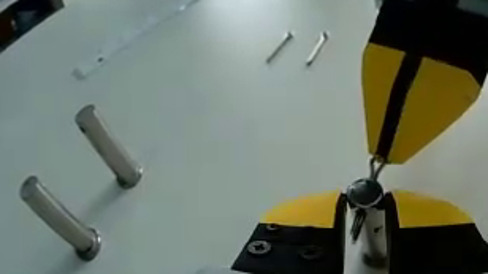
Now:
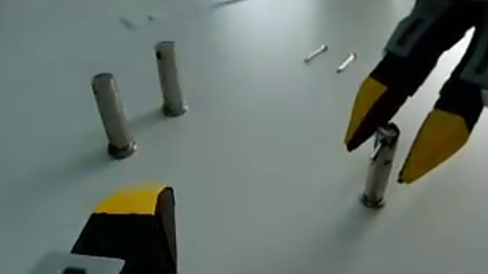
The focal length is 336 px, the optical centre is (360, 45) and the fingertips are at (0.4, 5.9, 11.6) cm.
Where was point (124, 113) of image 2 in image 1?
[69, 211]
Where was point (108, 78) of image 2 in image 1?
[34, 183]
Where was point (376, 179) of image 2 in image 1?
[372, 241]
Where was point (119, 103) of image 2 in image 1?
[58, 204]
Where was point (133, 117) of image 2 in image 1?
[89, 203]
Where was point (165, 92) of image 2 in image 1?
[110, 164]
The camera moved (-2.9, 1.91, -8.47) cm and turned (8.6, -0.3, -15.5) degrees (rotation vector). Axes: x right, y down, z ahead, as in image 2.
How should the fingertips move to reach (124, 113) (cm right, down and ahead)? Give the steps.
Same point in image 1: (69, 211)
Lens distortion: too large to triangulate
Estimated depth ≈ 20.4 cm
Right of the camera ≈ -17.8 cm
Down from the camera ≈ 5.1 cm
From the fingertips = (right, down, depth) - fingertips = (-17.8, 5.1, 20.4) - (0.4, 5.9, 11.6) = (-18.2, -0.8, 8.8) cm
Is that point where the fingertips would close? no
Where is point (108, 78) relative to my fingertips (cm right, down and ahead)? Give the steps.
Same point in image 1: (34, 183)
Lens distortion: too large to triangulate
Estimated depth ≈ 18.7 cm
Right of the camera ≈ -17.7 cm
Down from the camera ≈ 2.3 cm
From the fingertips = (right, down, depth) - fingertips = (-17.7, 2.3, 18.7) - (0.4, 5.9, 11.6) = (-18.1, -3.6, 7.1) cm
Is that point where the fingertips would close? no
